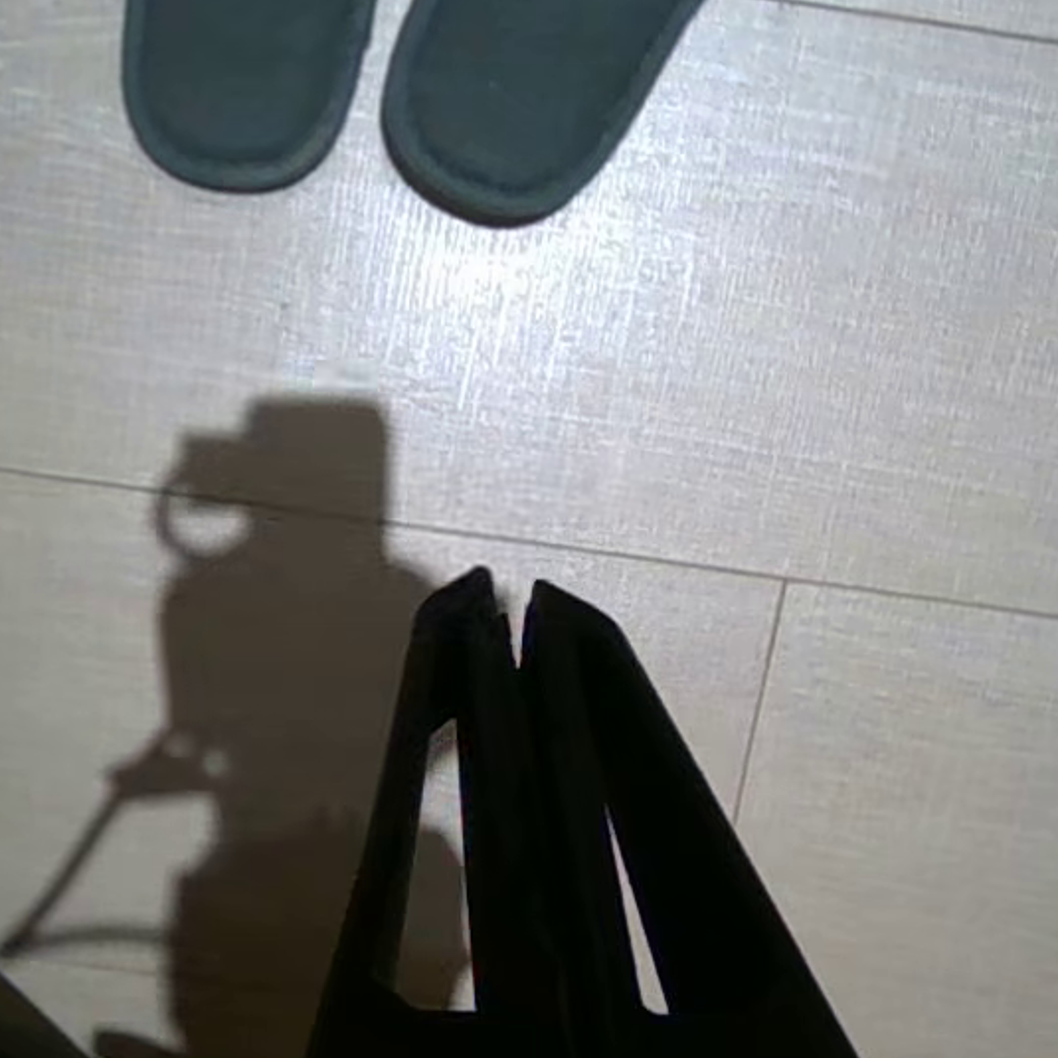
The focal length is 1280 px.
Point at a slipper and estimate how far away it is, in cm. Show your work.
Position in the image: (246, 14)
Endpoints: (123, 70), (356, 70)
Span in pixels = 356 - 123 = 233 px
Physical span ≈ 8.0 cm
Distance = focal length * physical span / span in pixels = 1280 * 8.0 / 233 = 43.9 cm
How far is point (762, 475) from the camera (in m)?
0.47
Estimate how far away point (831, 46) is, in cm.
43.7
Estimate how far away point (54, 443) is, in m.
0.47
